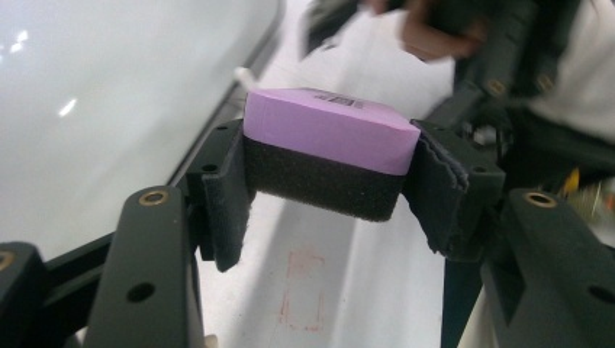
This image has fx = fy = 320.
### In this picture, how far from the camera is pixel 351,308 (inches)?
7.9 in

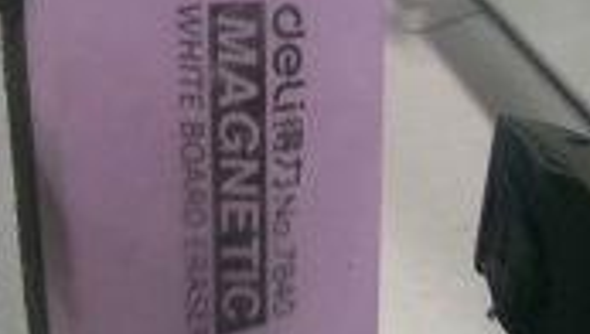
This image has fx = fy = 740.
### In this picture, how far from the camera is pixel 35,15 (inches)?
3.2 in

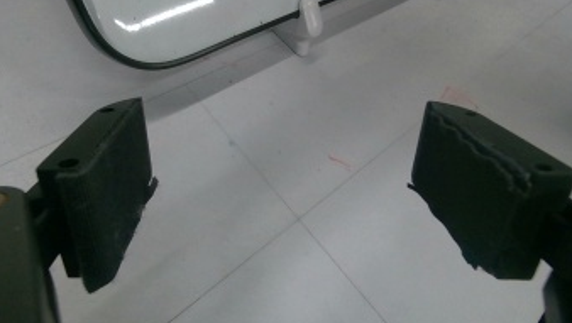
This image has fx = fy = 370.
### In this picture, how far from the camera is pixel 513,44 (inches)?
12.3 in

